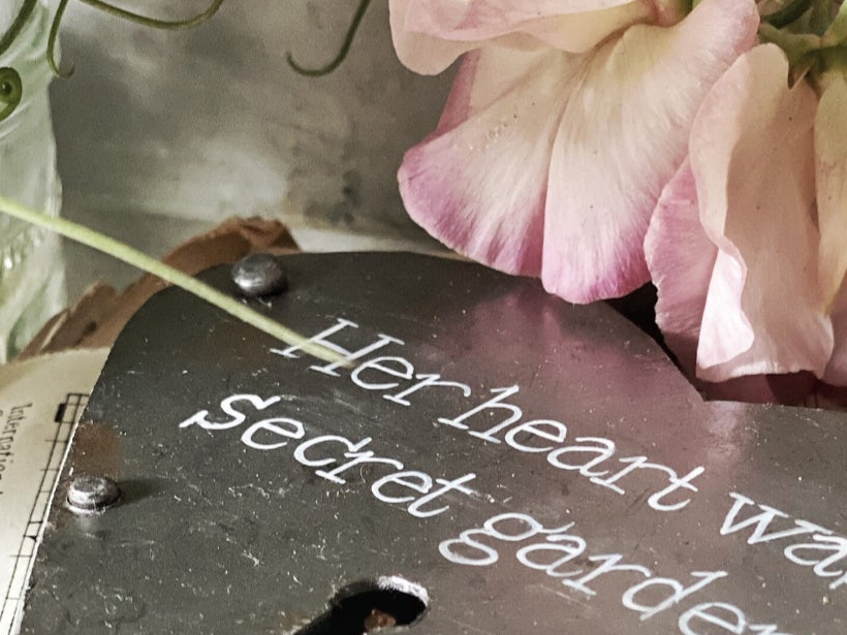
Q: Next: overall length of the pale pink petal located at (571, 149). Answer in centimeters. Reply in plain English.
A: The longest side of the pale pink petal located at (571, 149) is approximately 4.3 cm.
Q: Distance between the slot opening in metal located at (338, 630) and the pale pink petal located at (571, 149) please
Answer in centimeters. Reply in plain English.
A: Straight-line distance, the slot opening in metal located at (338, 630) to the pale pink petal located at (571, 149): 6.2 cm.
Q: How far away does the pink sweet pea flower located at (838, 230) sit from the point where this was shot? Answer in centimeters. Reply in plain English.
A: The pink sweet pea flower located at (838, 230) sits 27.9 cm from the camera.
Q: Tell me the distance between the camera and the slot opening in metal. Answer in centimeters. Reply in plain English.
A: The depth of the slot opening in metal is 26.3 cm.
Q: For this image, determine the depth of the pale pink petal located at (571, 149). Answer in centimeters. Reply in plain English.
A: The camera is separated from the pale pink petal located at (571, 149) by 28.4 cm.
